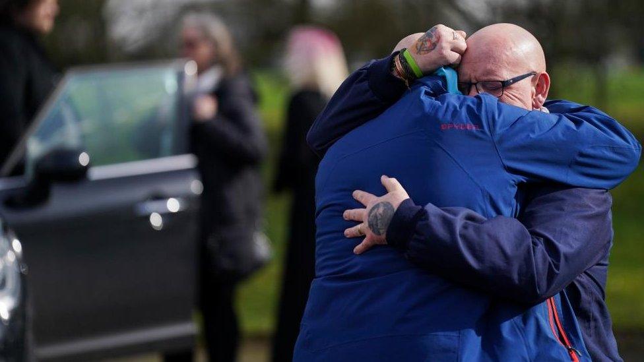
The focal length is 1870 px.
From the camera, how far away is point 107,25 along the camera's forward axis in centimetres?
2617

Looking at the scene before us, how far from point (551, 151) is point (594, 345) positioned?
0.53 metres

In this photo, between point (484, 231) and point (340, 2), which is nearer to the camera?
point (484, 231)

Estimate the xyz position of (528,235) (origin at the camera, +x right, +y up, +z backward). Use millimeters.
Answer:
(434, -114, -3936)

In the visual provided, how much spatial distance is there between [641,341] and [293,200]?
3600 millimetres

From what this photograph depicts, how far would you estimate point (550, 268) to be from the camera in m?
3.93

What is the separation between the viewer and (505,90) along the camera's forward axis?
166 inches

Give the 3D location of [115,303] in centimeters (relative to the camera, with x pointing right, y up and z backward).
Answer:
(-94, -56, -853)

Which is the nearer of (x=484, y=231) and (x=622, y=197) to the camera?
(x=484, y=231)

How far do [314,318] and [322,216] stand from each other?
264mm

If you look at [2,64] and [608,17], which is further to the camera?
[608,17]

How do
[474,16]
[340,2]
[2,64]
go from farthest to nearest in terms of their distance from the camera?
1. [340,2]
2. [474,16]
3. [2,64]

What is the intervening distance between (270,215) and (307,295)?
16942 mm

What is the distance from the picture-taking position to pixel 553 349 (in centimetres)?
393

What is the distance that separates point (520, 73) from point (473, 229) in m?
0.51

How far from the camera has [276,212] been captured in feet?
88.4

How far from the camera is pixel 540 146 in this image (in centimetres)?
397

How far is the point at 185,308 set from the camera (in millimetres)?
8899

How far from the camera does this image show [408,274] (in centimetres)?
398

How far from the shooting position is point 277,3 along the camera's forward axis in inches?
1166

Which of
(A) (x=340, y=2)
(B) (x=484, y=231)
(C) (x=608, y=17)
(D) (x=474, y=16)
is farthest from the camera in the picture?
(A) (x=340, y=2)

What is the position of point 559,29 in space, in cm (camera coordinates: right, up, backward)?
(253, 162, -1993)

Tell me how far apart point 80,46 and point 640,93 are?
10.7 meters
